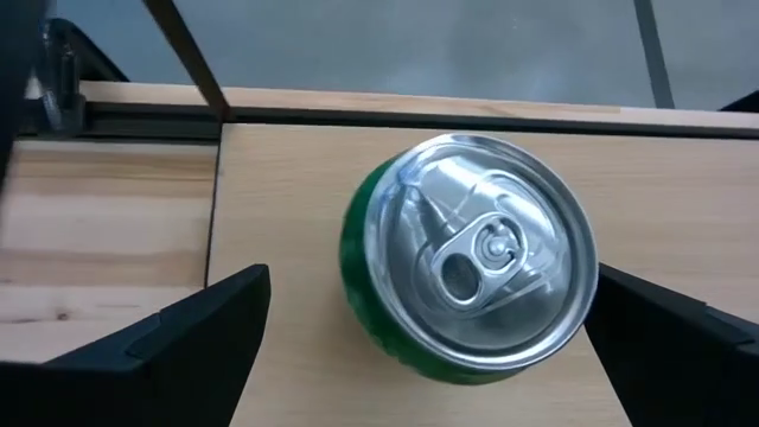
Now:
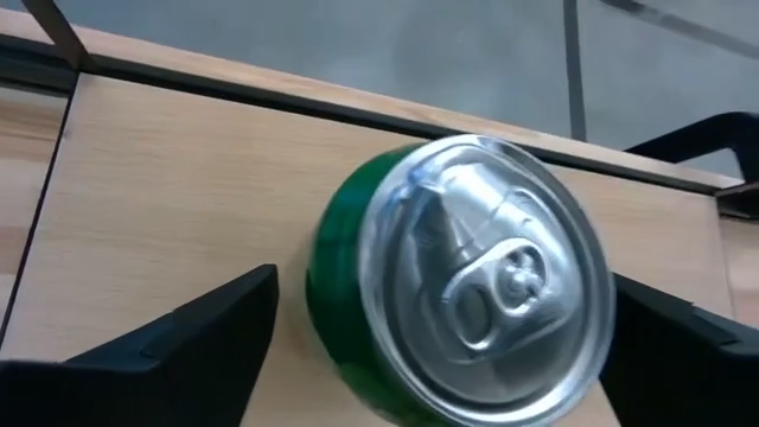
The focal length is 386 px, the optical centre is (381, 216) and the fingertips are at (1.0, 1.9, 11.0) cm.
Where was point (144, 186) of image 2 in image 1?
[280, 206]
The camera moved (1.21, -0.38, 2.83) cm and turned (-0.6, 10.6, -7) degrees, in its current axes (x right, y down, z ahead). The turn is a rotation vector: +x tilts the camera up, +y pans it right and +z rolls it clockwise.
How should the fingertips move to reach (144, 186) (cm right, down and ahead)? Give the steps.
Match in image 1: (280, 206)
Lens distortion: small
Without the rotation = (280, 206) rotated by (0.6, -10.6, 7) degrees = (201, 183)
Shift in x = 201 - 144 = 57 px
Pixels from centre = 201 - 381 = -180 px
Depth = (focal length * move right - pixels from centre * move ahead) / shift = (386 * 1.21 - (-180) * 2.83) / 57 = (467.06 - (-509.4)) / 57 = 976.46 / 57 = 17.1 cm
Right of the camera ~ -10.7 cm
Down from the camera ~ -1.3 cm
From the fingertips = (right, down, depth) - fingertips = (-10.7, -1.3, 17.1) - (1.0, 1.9, 11.0) = (-11.7, -3.2, 6.1) cm
Would the fingertips close on that exact spot? no
